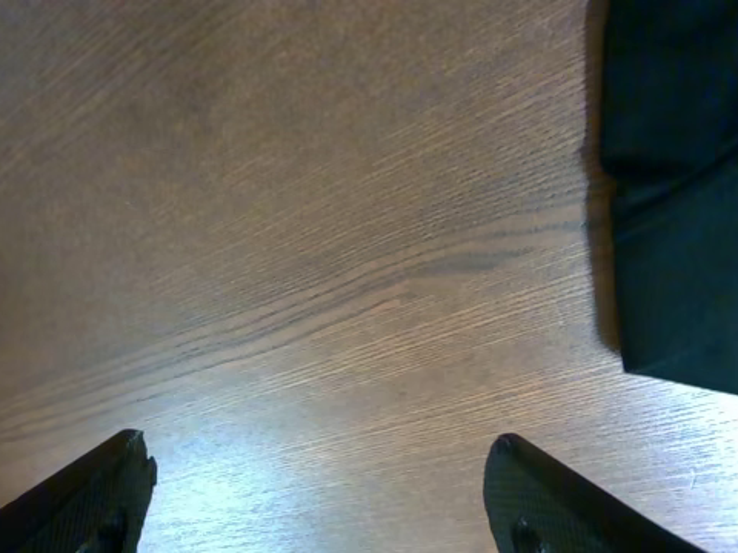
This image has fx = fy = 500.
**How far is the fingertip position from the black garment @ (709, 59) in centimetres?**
21.4 cm

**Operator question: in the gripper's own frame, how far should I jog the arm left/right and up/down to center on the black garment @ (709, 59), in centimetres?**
right by 15.0 cm, up by 6.8 cm

